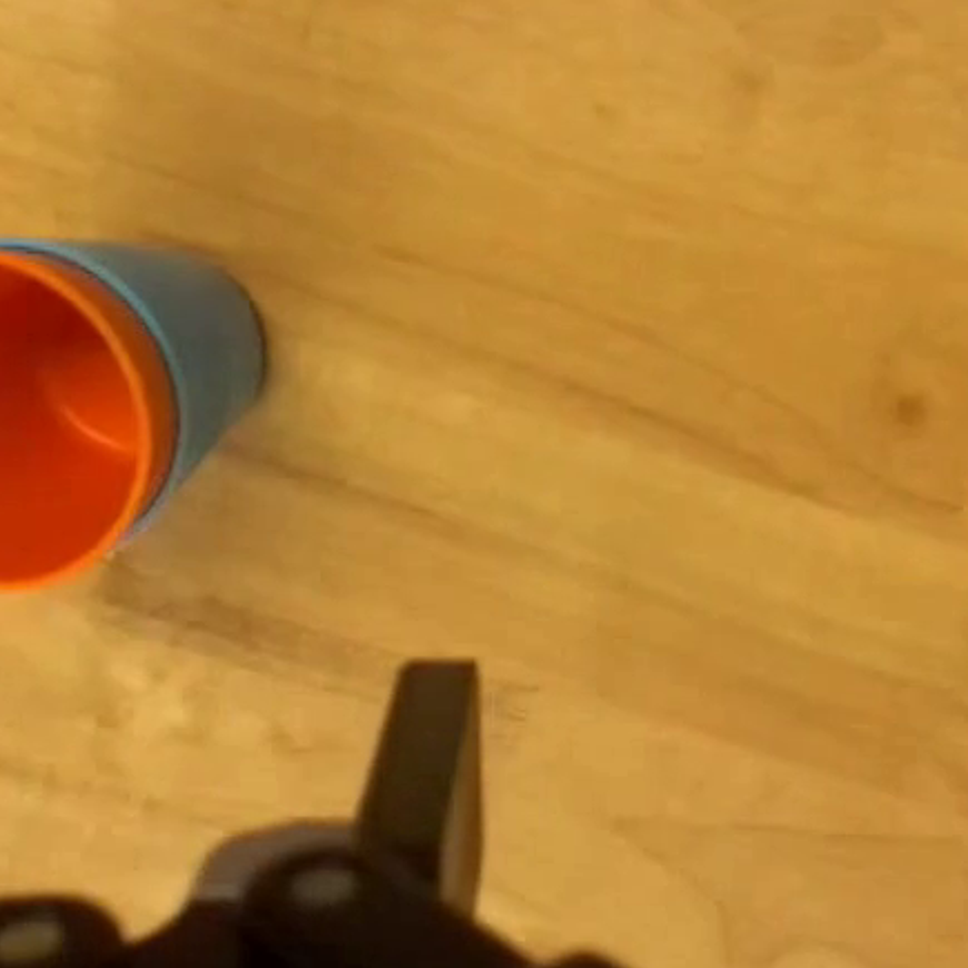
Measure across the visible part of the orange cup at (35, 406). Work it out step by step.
Actual span ≈ 8.3 cm
Edges: (17, 587), (51, 246)
Span in pixels = √((51 − 17)² + (587 − 246)²) = 343 px
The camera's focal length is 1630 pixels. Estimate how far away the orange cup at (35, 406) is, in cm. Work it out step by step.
Distance from the camera = focal length × actual span ÷ span in pixels = 1630 × 8.3 ÷ 343 = 39.4 cm
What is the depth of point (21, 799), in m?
0.509
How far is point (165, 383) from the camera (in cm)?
38.7
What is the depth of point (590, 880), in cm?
48.9
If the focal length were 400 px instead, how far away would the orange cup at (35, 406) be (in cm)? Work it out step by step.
Distance from the camera = focal length × actual span ÷ span in pixels = 400 × 8.3 ÷ 343 = 9.7 cm
